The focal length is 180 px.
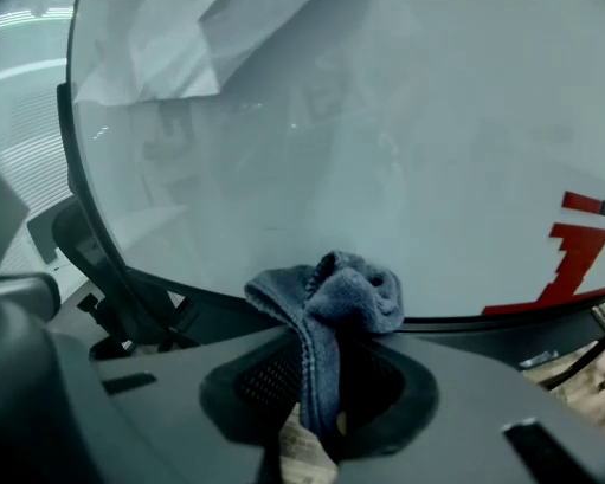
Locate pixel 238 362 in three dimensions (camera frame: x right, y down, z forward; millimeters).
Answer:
(-26, 47, 62)

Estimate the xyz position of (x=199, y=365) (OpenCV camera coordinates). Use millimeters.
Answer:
(-39, 46, 55)

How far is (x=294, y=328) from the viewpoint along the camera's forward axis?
3.55 inches

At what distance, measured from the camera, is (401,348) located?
6.9 centimetres

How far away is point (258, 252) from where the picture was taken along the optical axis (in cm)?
12.8

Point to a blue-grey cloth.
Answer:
[333,291]

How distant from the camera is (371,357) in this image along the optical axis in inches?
2.80

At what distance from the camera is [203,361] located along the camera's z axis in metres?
0.058

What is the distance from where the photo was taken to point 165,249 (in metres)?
0.164

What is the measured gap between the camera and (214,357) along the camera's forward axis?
2.45 inches

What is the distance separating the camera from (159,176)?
123 millimetres
